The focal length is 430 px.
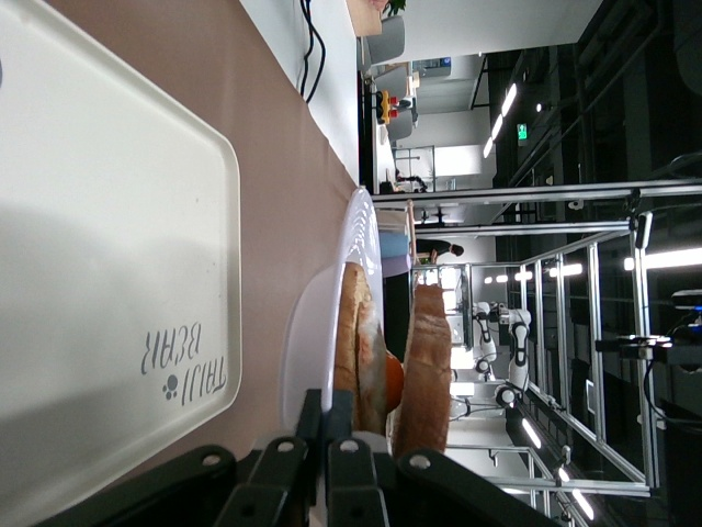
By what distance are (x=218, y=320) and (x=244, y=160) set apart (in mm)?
193

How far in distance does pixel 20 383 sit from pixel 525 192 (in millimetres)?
1334

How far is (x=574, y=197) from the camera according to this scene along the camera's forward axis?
1297 mm

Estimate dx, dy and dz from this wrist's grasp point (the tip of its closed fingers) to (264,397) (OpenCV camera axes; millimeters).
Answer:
(-102, 101, 369)

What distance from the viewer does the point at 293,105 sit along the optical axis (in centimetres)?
69.9

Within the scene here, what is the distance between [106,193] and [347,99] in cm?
109.2

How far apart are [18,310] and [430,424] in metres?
0.206

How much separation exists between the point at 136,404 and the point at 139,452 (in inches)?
1.31

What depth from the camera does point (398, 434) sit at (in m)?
0.160

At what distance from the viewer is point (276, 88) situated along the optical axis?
2.032 feet

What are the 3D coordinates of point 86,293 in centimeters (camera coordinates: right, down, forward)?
(-16.1, 1.5, 25.3)

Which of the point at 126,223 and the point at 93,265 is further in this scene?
the point at 126,223

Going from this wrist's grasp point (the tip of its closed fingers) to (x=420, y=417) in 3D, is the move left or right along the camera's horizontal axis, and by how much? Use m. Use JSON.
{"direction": "right", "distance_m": 0.035}

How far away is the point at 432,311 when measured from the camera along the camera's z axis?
205mm

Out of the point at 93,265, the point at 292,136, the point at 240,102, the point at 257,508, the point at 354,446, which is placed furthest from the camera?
the point at 292,136

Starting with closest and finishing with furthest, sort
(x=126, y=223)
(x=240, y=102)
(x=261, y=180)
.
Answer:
(x=126, y=223) → (x=240, y=102) → (x=261, y=180)

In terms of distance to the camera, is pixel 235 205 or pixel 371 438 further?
pixel 235 205

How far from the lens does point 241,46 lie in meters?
0.497

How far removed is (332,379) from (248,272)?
1.163 ft

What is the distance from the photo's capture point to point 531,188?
1.308 meters

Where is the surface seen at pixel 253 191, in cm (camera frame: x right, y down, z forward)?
(-12.4, -9.4, 52.3)

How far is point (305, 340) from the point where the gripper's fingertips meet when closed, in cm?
3.6

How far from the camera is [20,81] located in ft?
0.709

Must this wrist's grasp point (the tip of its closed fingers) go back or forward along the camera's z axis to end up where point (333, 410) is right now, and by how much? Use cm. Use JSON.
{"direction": "back", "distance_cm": 2.0}

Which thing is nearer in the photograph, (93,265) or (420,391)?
(420,391)

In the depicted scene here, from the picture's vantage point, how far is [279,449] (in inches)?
4.61

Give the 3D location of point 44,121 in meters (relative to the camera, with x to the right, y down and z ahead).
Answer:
(-0.168, -0.080, 0.229)
